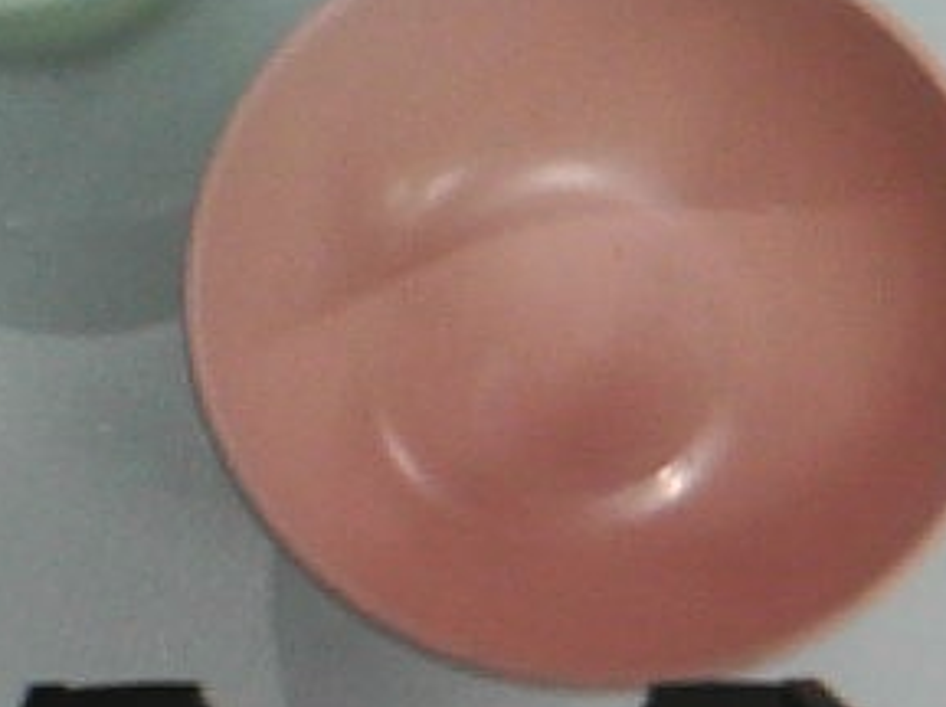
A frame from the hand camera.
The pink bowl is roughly 0.130 meters across.
